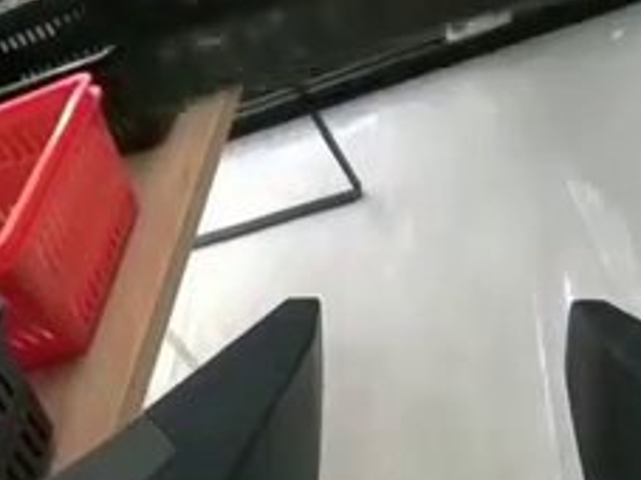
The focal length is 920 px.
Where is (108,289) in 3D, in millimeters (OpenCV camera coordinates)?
(-87, 20, 385)

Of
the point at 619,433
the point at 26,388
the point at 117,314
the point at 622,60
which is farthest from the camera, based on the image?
the point at 622,60

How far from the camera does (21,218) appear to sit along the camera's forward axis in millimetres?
326

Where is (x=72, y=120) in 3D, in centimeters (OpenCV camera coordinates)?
(-9.8, -4.8, 36.7)

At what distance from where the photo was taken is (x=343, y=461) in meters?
0.464

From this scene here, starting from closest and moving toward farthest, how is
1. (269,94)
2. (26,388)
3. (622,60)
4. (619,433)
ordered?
(619,433) → (26,388) → (622,60) → (269,94)

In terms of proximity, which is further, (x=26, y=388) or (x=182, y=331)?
(x=182, y=331)

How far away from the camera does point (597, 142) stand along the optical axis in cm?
53.9

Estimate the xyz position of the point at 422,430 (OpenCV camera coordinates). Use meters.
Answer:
(0.051, 0.093, 0.455)

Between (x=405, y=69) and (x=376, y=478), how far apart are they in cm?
33.8

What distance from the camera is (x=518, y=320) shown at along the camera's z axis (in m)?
0.474

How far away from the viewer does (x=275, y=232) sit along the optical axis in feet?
2.046

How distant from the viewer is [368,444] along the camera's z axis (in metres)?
0.463

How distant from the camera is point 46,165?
0.346 meters

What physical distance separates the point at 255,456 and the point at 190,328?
1.741ft

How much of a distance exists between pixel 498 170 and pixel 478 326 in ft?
0.400

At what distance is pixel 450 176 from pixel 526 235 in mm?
84

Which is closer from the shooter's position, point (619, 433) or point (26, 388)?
point (619, 433)

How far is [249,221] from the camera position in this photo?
0.641 m

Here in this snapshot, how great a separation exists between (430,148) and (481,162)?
4.7 cm

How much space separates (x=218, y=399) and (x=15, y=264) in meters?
0.261

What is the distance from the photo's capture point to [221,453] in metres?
0.069
